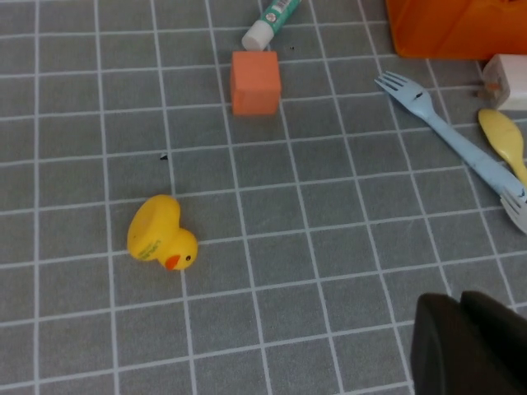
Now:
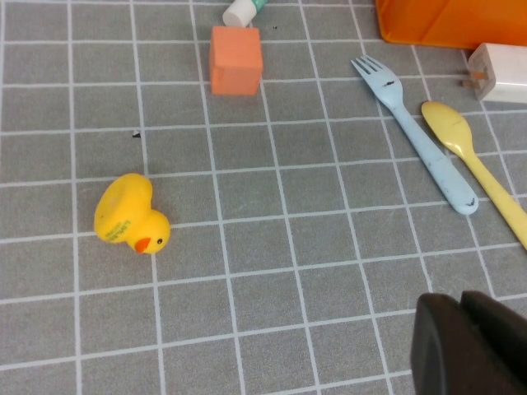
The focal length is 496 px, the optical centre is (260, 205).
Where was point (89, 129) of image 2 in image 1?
[120, 153]
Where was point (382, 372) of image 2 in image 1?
[404, 379]
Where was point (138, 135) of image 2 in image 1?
[165, 157]
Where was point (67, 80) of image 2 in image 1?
[98, 107]
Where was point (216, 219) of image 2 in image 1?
[240, 235]
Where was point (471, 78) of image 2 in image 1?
[486, 89]
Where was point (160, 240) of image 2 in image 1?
[188, 257]
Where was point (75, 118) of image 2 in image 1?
[107, 144]
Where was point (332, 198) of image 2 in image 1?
[351, 211]
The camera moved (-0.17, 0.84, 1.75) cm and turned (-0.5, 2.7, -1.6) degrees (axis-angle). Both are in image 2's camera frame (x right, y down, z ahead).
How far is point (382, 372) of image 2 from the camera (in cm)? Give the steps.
Same point in image 1: (404, 379)
Lens distortion: small
With the camera's turn undone = (404, 379) rotated by (0.5, -2.7, 1.6) degrees = (374, 376)
Disparity in x = 374 - 382 = -8 px, too small to triangulate
Depth ≈ 34.2 cm
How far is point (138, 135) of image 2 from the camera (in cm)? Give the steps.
Same point in image 1: (165, 157)
Lens distortion: small
With the camera's turn undone = (165, 157) rotated by (0.5, -2.7, 1.6) degrees = (142, 149)
Disparity in y = 149 - 135 = 14 px
Pixels from centre = 149 - 205 = -56 px
Depth = (focal length * move down - pixels from centre * move ahead) / disparity = (496 * 0.84 - (-56) * 1.75) / 14 = (416.64 - (-98)) / 14 = 514.64 / 14 = 36.8 cm
